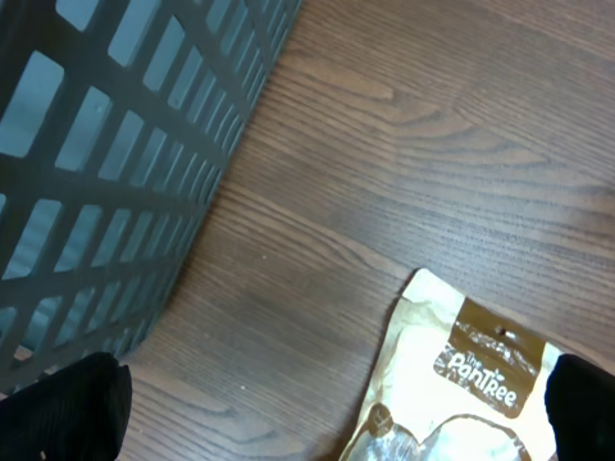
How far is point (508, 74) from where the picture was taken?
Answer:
12.6 in
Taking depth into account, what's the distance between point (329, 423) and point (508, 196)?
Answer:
8.9 in
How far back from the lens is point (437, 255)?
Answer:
12.6 in
